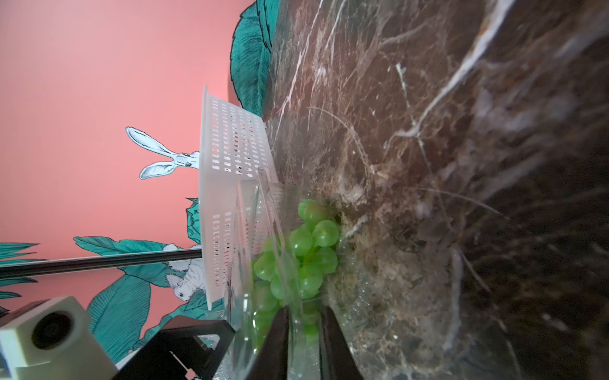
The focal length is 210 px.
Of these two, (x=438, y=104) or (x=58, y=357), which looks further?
(x=58, y=357)

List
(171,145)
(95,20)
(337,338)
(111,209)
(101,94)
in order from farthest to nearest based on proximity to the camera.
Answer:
(111,209) → (171,145) → (101,94) → (95,20) → (337,338)

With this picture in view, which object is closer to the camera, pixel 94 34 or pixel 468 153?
pixel 468 153

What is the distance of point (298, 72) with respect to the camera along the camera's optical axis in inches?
9.70

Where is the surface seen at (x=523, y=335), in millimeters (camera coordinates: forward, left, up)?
(67, -70, -41)

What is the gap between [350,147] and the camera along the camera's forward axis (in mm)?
154

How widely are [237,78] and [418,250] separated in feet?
1.473

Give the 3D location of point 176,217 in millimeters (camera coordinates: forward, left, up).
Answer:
(747, 436, -71)

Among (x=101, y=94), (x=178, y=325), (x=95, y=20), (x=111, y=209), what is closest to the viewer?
(x=178, y=325)

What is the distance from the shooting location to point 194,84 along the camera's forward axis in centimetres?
42.4

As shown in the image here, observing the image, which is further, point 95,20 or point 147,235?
point 147,235

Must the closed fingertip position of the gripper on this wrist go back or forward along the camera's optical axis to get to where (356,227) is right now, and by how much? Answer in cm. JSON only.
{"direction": "forward", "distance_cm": 5.3}

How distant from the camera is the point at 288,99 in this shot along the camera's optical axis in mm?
284

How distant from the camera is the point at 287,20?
0.930 ft

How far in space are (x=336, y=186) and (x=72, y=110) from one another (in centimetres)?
55.4

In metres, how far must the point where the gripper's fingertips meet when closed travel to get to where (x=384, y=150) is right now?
0.092

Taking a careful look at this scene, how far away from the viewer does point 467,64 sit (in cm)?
8.1

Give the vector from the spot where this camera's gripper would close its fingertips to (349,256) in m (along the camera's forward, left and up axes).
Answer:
(0.061, -0.035, 0.009)

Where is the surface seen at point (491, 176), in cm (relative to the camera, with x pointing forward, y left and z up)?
(7.5, -6.7, 0.6)

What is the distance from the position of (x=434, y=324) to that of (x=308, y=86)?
21.1cm

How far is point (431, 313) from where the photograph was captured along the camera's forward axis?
0.315 feet

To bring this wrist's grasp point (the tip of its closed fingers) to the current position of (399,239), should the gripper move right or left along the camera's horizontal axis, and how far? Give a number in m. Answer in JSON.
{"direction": "right", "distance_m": 0.051}

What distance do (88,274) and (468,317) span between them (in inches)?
46.02

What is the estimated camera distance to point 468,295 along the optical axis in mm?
82

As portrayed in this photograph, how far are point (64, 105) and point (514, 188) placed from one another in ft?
2.097

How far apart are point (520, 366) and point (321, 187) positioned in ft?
0.496

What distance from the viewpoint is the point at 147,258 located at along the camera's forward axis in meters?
0.884
